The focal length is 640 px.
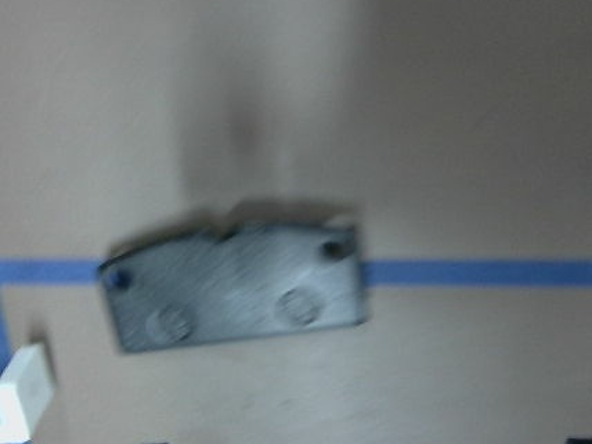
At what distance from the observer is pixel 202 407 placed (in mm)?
247

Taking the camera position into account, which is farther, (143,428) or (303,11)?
(143,428)

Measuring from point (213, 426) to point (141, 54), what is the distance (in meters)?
0.142

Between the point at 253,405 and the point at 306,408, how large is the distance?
2.0 centimetres

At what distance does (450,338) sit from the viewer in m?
0.227

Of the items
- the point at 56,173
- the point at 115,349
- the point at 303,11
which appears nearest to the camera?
the point at 303,11

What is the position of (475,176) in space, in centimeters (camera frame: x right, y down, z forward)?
(5.8, -1.5, 20.4)

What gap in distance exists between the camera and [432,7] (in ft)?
0.610

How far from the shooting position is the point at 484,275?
0.713ft

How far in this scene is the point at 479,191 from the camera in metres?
0.206

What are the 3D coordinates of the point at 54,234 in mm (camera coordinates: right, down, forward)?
(-83, 4, 224)

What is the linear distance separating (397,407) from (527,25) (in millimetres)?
141

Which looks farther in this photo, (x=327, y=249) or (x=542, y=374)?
(x=542, y=374)

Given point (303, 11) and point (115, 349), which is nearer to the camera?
point (303, 11)

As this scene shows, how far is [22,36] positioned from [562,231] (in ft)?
0.596

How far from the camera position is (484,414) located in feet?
0.782

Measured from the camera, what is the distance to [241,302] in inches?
8.59

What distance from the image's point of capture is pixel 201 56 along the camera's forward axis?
0.645 feet

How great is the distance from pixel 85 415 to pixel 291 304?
100mm

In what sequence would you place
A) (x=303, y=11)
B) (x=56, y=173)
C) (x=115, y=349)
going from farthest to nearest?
(x=115, y=349)
(x=56, y=173)
(x=303, y=11)

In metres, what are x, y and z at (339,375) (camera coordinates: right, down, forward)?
(0.016, 0.057, 0.237)

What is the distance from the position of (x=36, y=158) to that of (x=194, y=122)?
2.16 inches

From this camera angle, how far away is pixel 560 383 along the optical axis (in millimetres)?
231
